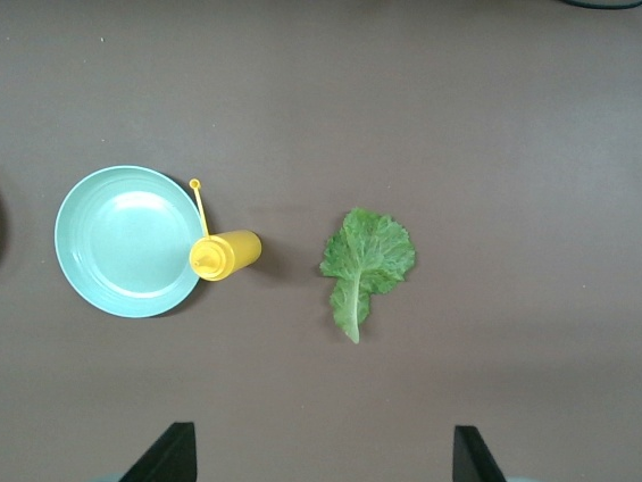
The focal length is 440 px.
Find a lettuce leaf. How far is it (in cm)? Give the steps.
Position in the image: (369, 255)
Endpoints: (332, 306), (395, 221)
Apparent size = √((395 − 332)² + (306 − 221)²) = 106 px
Real size ≈ 14.0 cm
Distance = focal length × real size ÷ apparent size = 440 × 14.0 ÷ 106 = 58.1 cm
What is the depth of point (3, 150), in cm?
57.6
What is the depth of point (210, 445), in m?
0.631
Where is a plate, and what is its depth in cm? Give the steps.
Position in the image: (126, 224)
Endpoints: (128, 166), (128, 316)
Apparent size = 316 − 166 = 150 px
Real size ≈ 19.6 cm
Distance = focal length × real size ÷ apparent size = 440 × 19.6 ÷ 150 = 57.5 cm
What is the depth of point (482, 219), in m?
0.586
